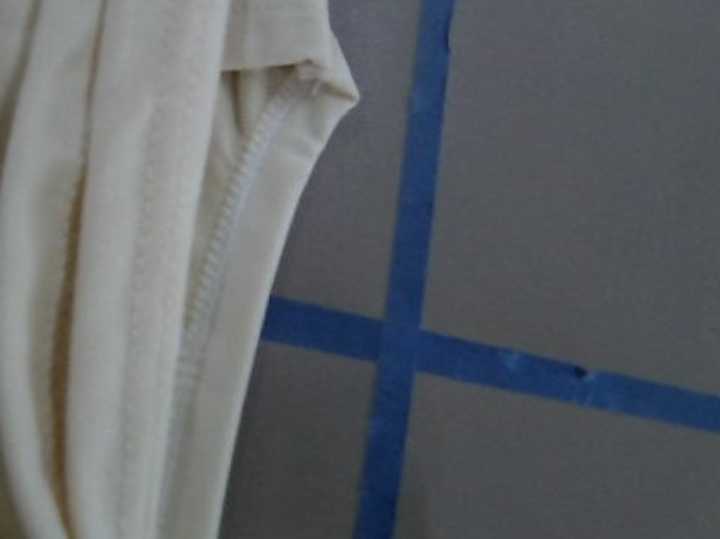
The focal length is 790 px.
1. The surface at x=31, y=79 is how far from the camera?
15.3 centimeters
2. How far apart, point to point, are the surface at x=318, y=392 and the surface at x=212, y=242?
4.0 centimeters
3. I want to know how far the surface at x=318, y=392 is from the camera.
17.5 centimeters
4. At what distance from the camera does the surface at x=511, y=460 appear?
19.4 centimeters
5. farther from camera: the surface at x=54, y=115 than the surface at x=518, y=339? Write 1 for yes and 0 for no.
0
6. At what distance from the camera does the surface at x=212, y=242 appear?
16.7 centimeters
